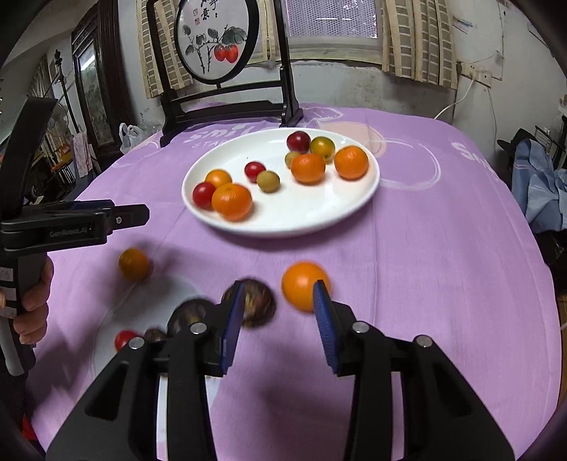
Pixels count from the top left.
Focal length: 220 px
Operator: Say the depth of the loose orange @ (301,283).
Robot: 0.153 m
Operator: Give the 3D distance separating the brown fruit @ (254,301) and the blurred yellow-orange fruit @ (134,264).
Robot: 0.136 m
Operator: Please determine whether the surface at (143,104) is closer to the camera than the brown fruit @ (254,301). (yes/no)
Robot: No
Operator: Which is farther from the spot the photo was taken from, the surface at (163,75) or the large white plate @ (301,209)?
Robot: The surface at (163,75)
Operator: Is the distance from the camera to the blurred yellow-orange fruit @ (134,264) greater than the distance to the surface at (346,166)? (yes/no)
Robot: No
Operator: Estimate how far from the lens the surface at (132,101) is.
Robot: 1.135 m
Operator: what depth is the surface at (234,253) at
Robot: 0.217 m
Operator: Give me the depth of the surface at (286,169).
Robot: 0.308 m
